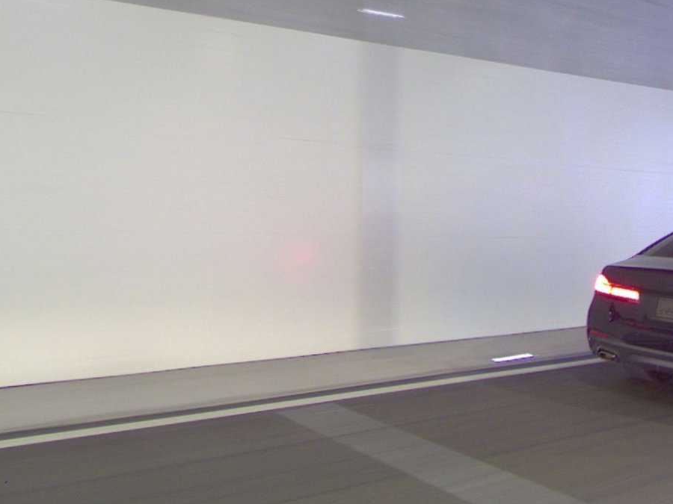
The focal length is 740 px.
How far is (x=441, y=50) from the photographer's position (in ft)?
27.2

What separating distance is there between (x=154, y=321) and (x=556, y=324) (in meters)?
3.12

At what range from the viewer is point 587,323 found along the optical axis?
5.62m

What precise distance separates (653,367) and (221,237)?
3371 mm

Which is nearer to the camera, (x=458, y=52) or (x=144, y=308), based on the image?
(x=144, y=308)

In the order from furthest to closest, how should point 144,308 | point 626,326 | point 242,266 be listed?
point 242,266
point 144,308
point 626,326

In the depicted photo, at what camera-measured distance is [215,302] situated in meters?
6.54

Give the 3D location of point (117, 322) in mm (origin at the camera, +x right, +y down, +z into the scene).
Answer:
(-1818, 572, 5967)

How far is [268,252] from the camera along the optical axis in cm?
693

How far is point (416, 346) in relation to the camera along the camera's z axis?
26.0 feet

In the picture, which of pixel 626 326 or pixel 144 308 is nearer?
pixel 626 326

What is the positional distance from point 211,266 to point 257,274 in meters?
0.51

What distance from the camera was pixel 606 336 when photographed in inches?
218

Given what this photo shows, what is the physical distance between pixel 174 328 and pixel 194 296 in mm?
341

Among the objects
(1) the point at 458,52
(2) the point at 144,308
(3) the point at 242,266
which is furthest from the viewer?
(1) the point at 458,52

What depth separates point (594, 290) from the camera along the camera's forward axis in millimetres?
5657

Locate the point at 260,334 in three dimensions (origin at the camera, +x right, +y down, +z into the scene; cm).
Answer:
(-72, 74, 690)

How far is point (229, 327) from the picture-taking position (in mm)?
6710

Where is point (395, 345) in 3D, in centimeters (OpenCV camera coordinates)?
(56, 91, 785)

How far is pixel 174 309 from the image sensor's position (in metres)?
6.27

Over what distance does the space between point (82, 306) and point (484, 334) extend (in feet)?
15.8

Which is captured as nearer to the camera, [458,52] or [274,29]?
[274,29]

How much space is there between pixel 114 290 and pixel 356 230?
2663 millimetres
